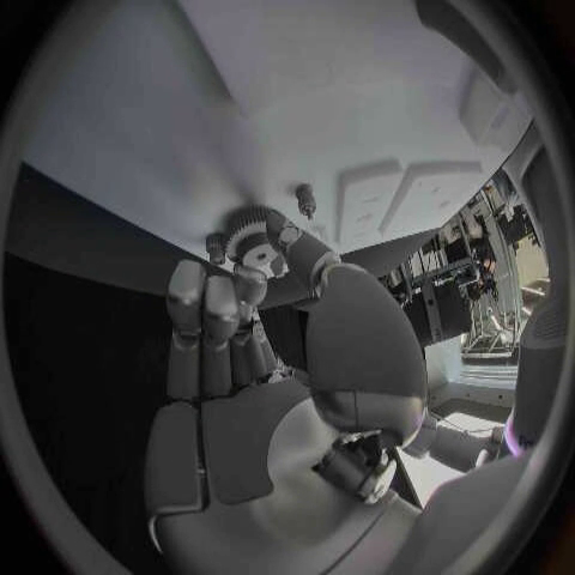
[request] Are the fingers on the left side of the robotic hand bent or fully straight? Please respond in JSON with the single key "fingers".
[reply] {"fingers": "bent"}
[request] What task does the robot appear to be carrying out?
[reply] Gear handling or assembly
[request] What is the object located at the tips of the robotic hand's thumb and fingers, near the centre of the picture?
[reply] A toothed gear
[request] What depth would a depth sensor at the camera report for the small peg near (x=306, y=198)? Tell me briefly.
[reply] Approximately 10.8 centimetres.
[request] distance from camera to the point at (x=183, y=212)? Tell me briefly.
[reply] Around 10.6 centimetres.
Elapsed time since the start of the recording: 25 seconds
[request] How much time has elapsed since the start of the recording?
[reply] The elapsed time since the start of the recording is 25 seconds.
